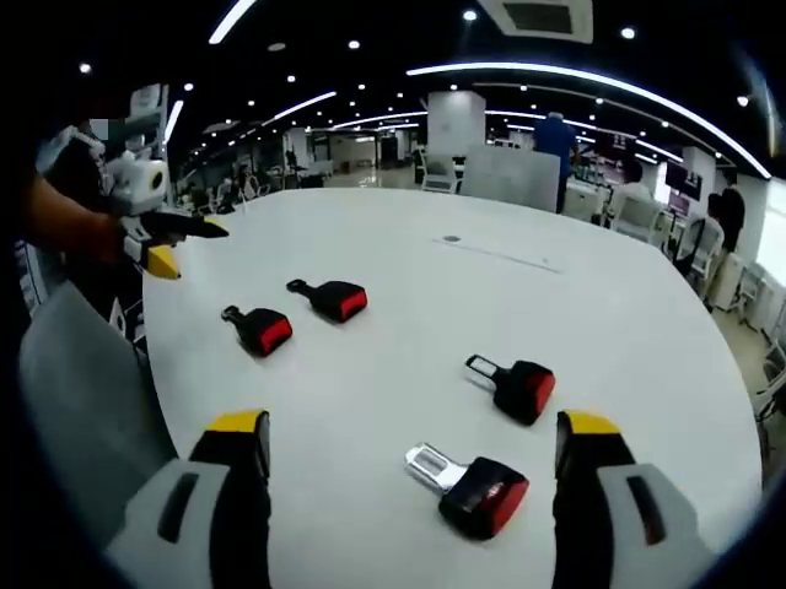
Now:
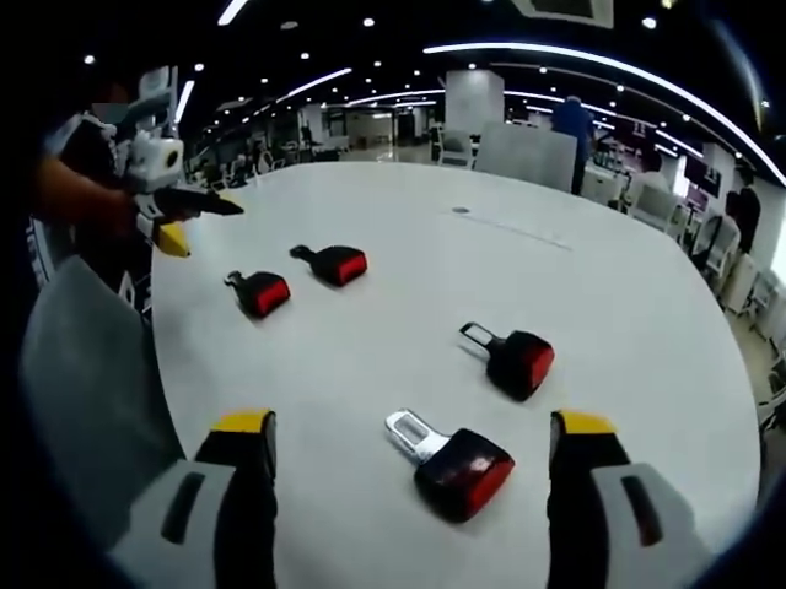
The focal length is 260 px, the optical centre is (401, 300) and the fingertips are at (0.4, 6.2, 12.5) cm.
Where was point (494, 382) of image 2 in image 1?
[501, 410]
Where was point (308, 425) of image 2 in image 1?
[325, 462]
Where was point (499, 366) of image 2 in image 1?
[505, 395]
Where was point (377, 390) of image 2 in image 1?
[389, 426]
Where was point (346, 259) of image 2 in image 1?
[347, 295]
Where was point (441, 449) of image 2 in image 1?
[461, 478]
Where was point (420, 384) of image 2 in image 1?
[431, 417]
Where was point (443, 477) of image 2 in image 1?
[467, 503]
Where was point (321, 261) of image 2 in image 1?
[320, 297]
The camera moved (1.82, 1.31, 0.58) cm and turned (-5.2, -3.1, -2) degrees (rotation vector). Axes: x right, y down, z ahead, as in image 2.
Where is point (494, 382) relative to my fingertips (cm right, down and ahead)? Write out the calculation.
Same point in image 1: (501, 410)
Lens distortion: too large to triangulate
Estimated depth ≈ 19.7 cm
Right of the camera ≈ 7.6 cm
Down from the camera ≈ 6.7 cm
Offset = (right, down, depth) − fingertips = (7.6, 6.7, 19.7) − (0.4, 6.2, 12.5) = (7.2, 0.5, 7.2) cm
Between the fingers? no
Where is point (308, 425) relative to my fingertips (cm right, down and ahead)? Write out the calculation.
Same point in image 1: (325, 462)
Lens distortion: significant, but it mostly cancels in the depth
Corrected for the turn = (325, 462) rotated by (5.2, 3.1, 2) degrees = (339, 427)
Shift in x = 339 − 308 = 31 px
Pixels from centre = 339 − 401 = -62 px
Depth = (focal length × move right − pixels from centre × move ahead) / shift = (260 × 1.82 − (-62) × 0.58) / 31 = (473.2 − (-35.96)) / 31 = 509.16 / 31 = 16.4 cm
Right of the camera ≈ -6.7 cm
Down from the camera ≈ 9.0 cm
Offset = (right, down, depth) − fingertips = (-6.7, 9.0, 16.4) − (0.4, 6.2, 12.5) = (-7.1, 2.8, 3.9) cm
Between the fingers? no
